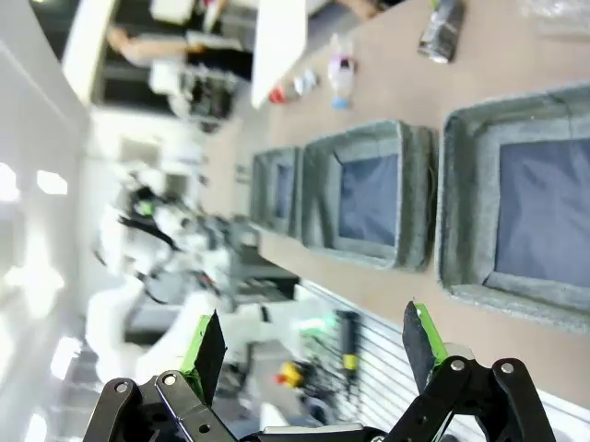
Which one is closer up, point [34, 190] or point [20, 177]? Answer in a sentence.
Point [20, 177] is closer to the camera.

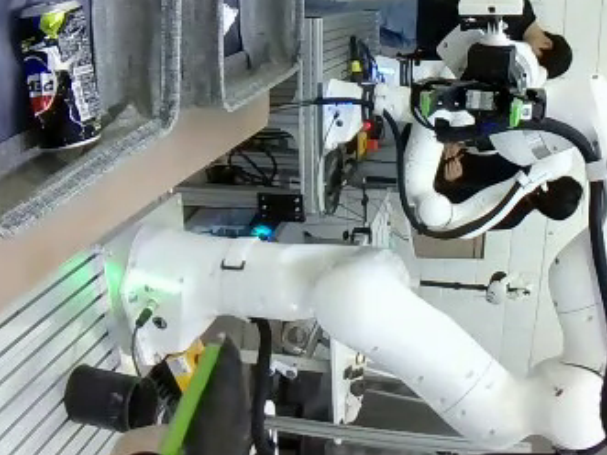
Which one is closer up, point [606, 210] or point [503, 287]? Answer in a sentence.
Point [606, 210] is closer to the camera.

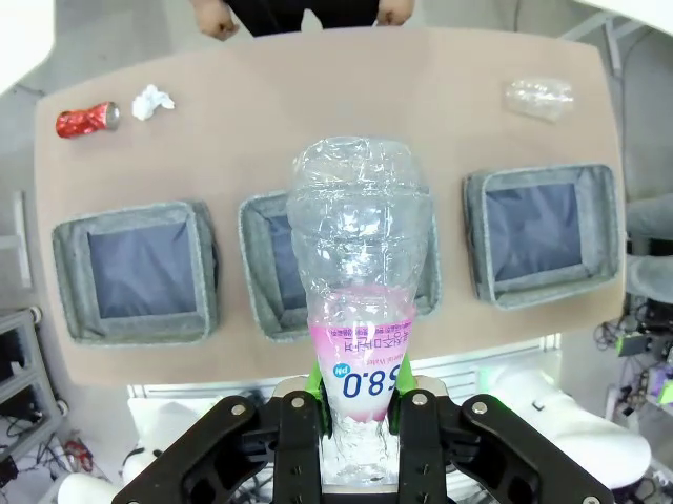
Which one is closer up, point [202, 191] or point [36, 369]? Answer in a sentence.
Point [202, 191] is closer to the camera.

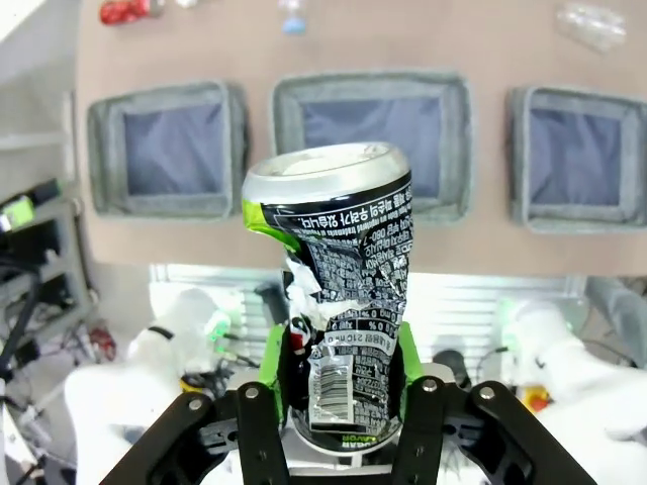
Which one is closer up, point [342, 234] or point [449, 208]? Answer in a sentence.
Point [342, 234] is closer to the camera.

